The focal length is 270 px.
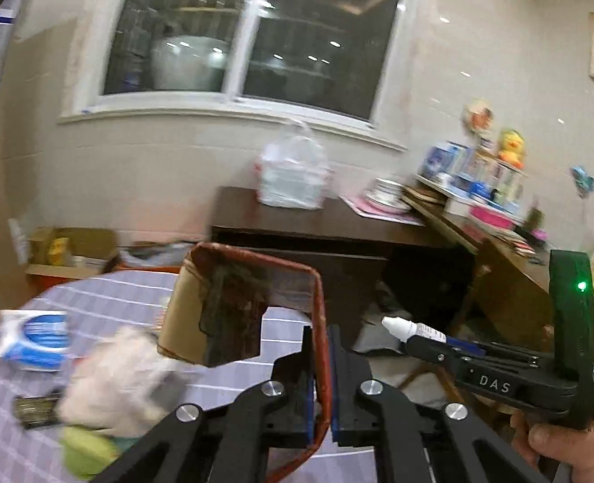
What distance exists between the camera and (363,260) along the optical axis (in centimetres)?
86.0

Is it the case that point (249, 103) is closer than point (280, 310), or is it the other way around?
point (280, 310)

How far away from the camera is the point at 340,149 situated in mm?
1140

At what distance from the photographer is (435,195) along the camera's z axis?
109.3cm

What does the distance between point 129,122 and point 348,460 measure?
4.099ft

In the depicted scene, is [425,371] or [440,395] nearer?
[425,371]

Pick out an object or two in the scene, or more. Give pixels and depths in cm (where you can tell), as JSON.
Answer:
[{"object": "red-edged cardboard box", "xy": [222, 306]}, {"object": "table", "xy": [14, 457]}, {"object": "dark flat scrap", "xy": [36, 411]}, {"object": "white crumpled wad", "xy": [112, 391], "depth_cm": 18.8}, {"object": "blue-and-white packet", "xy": [34, 340]}]

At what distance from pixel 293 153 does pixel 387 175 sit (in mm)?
567

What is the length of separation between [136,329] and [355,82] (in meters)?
1.263

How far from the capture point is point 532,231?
1.039 m

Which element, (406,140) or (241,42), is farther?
(406,140)

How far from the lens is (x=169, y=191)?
107.3 cm

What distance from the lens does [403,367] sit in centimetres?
117.6

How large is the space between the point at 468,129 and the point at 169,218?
1.546 m

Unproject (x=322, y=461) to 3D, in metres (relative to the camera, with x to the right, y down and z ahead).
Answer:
(0.019, 0.202, 0.191)

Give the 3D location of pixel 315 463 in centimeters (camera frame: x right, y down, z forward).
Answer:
(1.3, 20.1, 18.9)

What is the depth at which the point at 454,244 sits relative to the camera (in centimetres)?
99.9

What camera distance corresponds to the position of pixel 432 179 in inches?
45.05
